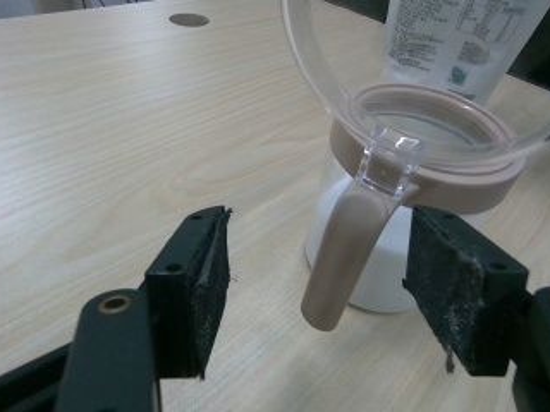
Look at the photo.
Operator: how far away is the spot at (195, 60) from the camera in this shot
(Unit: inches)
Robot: 15 inches
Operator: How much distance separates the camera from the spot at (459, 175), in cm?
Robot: 13 centimetres
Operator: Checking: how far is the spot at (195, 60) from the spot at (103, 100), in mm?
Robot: 115 millimetres
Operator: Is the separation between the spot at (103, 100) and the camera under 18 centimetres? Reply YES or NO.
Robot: NO
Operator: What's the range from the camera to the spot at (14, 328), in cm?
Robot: 17 centimetres
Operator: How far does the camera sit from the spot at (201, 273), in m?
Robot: 0.08 metres
